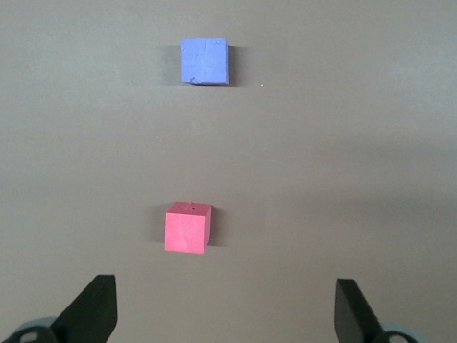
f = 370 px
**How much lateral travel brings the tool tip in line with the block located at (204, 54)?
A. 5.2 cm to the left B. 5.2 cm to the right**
A. 5.2 cm to the left

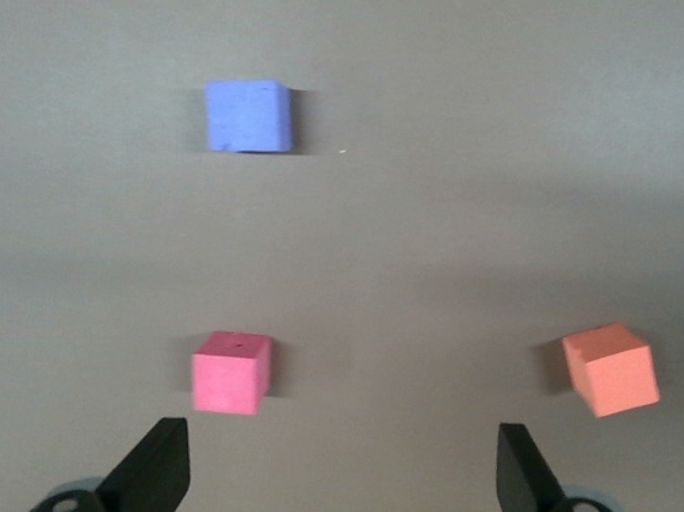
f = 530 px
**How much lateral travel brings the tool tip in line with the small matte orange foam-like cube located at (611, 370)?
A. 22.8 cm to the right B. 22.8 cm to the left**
A. 22.8 cm to the right

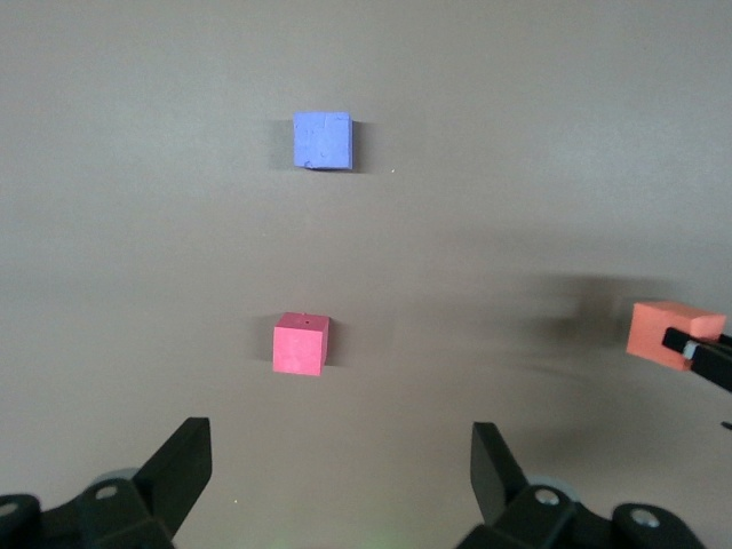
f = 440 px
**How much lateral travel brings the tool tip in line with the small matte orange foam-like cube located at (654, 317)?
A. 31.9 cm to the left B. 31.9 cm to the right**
B. 31.9 cm to the right

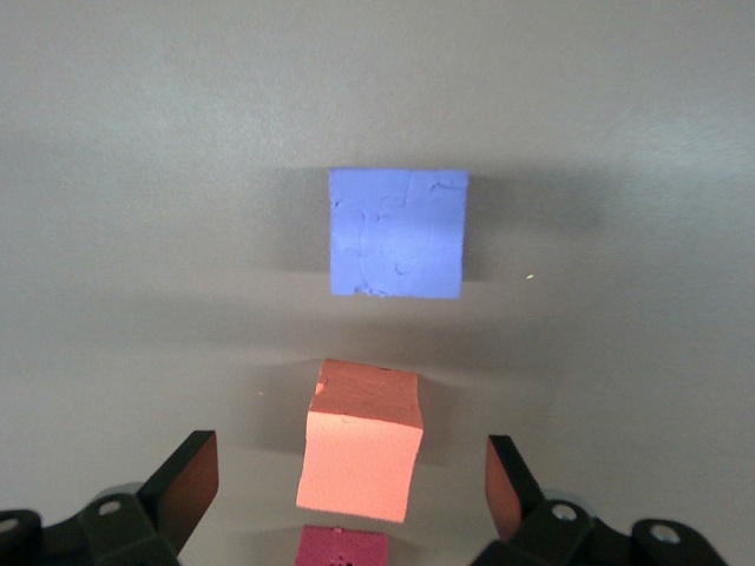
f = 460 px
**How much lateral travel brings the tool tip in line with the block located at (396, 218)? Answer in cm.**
1.7 cm to the right

